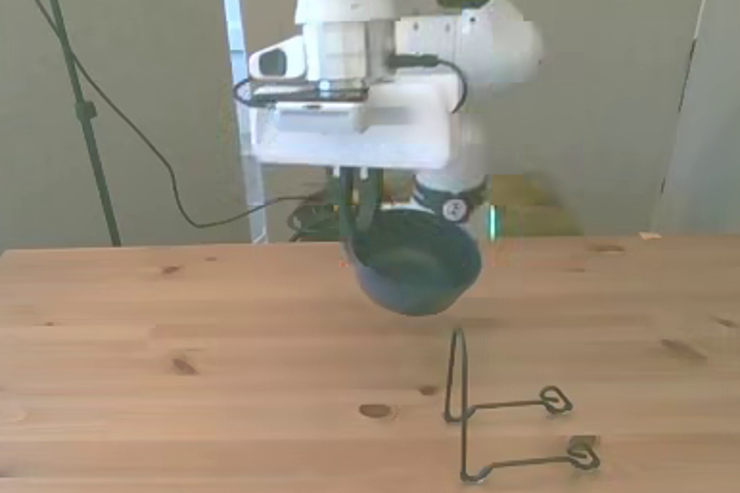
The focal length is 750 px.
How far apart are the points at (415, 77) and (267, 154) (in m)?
0.165
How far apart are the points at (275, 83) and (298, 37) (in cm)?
5.0
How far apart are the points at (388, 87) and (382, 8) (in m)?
0.063
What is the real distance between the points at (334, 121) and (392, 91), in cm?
6.3
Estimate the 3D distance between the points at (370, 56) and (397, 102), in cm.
4.5
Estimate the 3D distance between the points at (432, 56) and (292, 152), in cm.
15.9
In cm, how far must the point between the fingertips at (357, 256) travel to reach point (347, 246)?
1.8
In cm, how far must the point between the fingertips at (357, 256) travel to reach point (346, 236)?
2.6
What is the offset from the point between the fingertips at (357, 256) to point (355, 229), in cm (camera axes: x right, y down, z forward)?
-0.2, -2.4, -2.3
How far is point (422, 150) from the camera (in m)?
0.649
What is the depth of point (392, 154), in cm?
66.3
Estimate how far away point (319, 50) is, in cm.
62.8
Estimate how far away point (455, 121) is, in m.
0.647
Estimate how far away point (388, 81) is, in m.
0.640
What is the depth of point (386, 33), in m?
0.632
